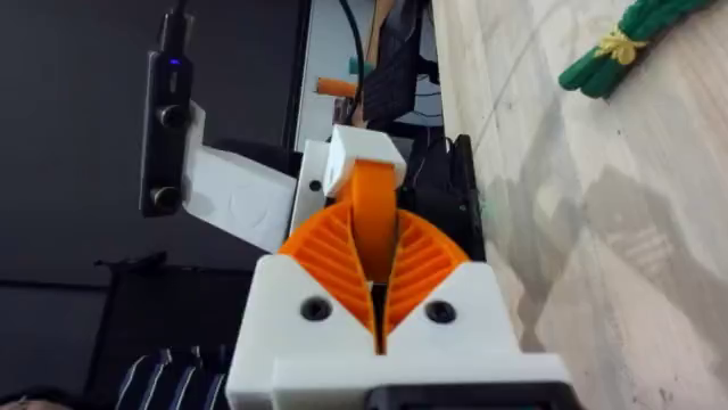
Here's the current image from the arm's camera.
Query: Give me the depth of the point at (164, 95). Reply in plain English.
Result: Estimated at 0.217 m.
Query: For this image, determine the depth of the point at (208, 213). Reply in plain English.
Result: It's roughly 0.240 m from the lens.
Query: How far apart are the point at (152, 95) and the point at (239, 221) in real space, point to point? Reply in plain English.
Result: Straight line: 0.080 m.
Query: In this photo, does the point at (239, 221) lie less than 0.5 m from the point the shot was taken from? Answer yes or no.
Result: yes
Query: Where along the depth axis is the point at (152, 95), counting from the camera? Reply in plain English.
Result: Its depth is about 0.215 m.
